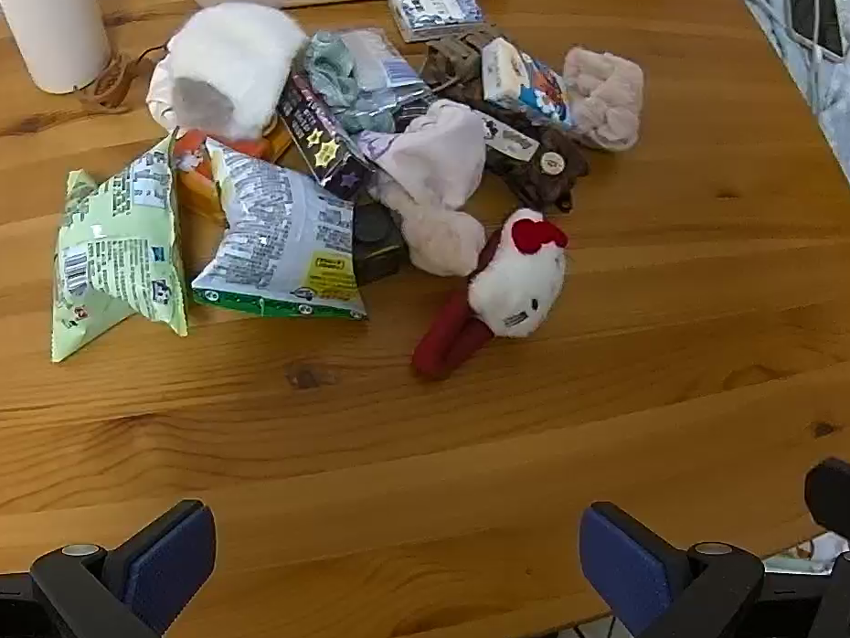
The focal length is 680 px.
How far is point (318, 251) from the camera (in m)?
0.355
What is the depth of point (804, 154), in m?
0.518
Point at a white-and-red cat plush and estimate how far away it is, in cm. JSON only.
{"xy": [507, 291], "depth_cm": 38.1}
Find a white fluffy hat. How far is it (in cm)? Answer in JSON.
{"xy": [227, 67], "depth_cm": 35.5}
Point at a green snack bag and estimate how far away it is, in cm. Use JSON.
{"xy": [117, 259], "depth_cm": 32.3}
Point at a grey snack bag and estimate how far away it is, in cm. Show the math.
Location: (277, 240)
Endpoints: (276, 316), (295, 171)
Span in the image = √((295 − 276)² + (316 − 171)²) = 146 px
Actual span ≈ 7.9 cm
Depth = focal length × actual span / span in the image = 680 × 7.9 / 146 = 36.8 cm
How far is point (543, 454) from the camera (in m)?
0.390
